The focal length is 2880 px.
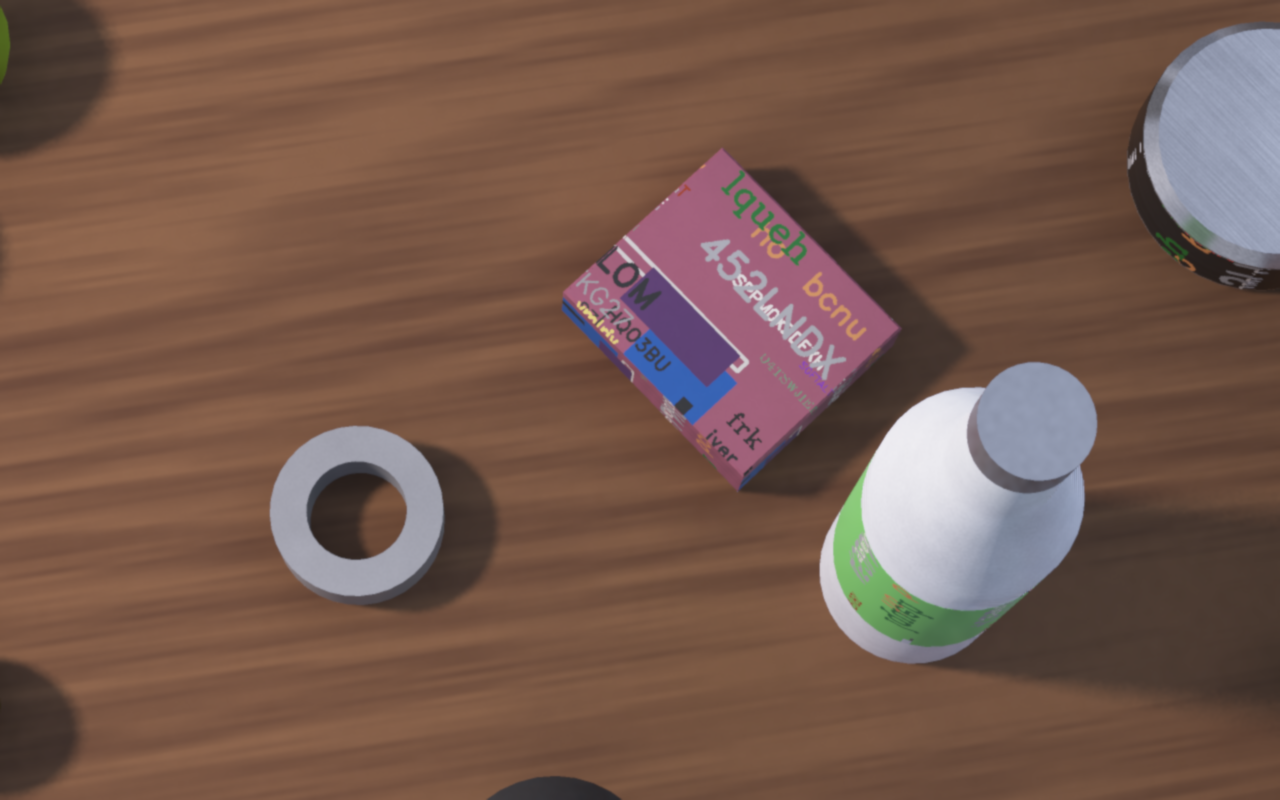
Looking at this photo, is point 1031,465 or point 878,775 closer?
point 1031,465

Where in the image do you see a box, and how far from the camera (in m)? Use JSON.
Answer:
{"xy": [729, 318], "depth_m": 0.928}

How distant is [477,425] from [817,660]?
0.135 metres

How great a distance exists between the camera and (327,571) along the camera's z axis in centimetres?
91.1

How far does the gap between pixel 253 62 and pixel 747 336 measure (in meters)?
0.193

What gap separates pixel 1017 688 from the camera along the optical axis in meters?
0.931

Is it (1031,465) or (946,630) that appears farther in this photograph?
(946,630)

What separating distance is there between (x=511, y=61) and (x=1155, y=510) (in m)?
0.262

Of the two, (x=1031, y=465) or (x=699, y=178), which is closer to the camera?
(x=1031, y=465)

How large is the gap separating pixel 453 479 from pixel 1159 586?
0.766 ft

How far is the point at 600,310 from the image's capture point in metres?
0.927

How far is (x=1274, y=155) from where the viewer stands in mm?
938

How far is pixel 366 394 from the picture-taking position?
3.095ft

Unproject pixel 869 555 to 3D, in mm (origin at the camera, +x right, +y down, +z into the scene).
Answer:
(66, 45, 829)

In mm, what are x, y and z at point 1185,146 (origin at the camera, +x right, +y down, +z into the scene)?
(178, -83, 938)

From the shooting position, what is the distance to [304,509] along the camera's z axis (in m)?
0.915

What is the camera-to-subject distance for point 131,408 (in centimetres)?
93.9

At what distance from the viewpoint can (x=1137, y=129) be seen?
95.6 cm
